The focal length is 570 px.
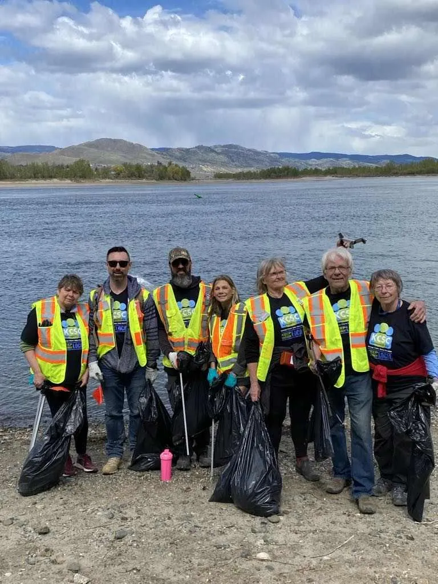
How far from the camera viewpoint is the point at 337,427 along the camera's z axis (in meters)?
4.97

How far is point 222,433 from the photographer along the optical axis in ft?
18.0

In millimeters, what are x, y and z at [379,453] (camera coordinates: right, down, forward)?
(1444, 1450, 5137)

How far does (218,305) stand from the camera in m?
5.37

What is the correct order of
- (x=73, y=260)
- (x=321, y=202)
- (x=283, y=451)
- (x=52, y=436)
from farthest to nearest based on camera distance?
1. (x=321, y=202)
2. (x=73, y=260)
3. (x=283, y=451)
4. (x=52, y=436)

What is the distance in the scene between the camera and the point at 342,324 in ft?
15.4

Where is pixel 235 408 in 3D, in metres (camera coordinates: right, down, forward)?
(0.16, 1.10, 5.43)

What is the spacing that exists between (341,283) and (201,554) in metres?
2.32

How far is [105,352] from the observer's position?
539cm

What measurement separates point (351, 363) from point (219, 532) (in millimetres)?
1692

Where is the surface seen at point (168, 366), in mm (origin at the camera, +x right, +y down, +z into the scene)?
(-500, 742, 5652)

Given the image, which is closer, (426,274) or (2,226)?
(426,274)

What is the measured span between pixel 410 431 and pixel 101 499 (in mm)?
2688

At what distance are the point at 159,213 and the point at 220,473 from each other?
47.3 metres

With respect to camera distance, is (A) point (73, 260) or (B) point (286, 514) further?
(A) point (73, 260)

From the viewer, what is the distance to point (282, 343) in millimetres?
4883

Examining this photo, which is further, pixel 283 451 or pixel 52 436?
pixel 283 451

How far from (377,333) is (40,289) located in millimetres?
14794

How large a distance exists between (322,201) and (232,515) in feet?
195

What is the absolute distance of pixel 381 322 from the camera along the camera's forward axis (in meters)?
4.59

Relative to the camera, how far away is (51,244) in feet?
94.7

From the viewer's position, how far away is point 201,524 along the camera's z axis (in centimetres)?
453

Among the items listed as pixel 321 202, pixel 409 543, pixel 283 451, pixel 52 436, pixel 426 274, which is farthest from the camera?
pixel 321 202
